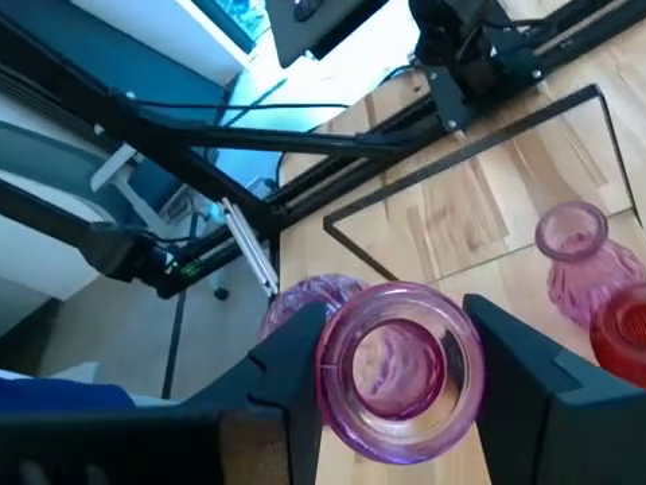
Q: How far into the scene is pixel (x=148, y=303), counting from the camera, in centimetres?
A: approximately 265.4 centimetres
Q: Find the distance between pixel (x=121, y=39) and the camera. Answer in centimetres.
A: approximately 324.5 centimetres
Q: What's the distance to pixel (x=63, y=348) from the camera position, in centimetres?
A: approximately 316.1 centimetres
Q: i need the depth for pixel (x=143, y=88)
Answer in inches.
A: approximately 121.5 inches
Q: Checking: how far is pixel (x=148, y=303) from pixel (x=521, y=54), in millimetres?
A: approximately 2570 millimetres
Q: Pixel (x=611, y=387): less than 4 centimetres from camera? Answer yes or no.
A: no
